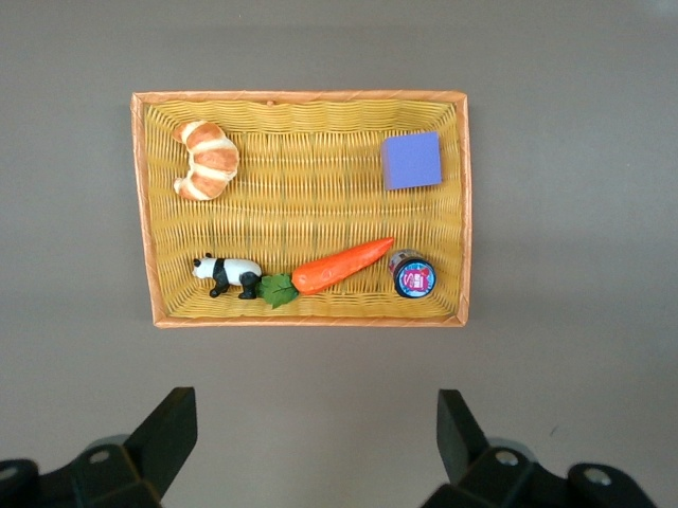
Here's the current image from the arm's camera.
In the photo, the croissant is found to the left of the gripper.
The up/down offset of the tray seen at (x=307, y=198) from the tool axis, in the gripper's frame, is 0.11 m up.
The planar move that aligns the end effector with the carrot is 0.03 m left and 0.01 m up.
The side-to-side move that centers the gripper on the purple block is 0.09 m right.
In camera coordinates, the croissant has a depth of 0.49 m.
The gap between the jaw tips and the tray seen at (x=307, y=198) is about 0.41 m.
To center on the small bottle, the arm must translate right.
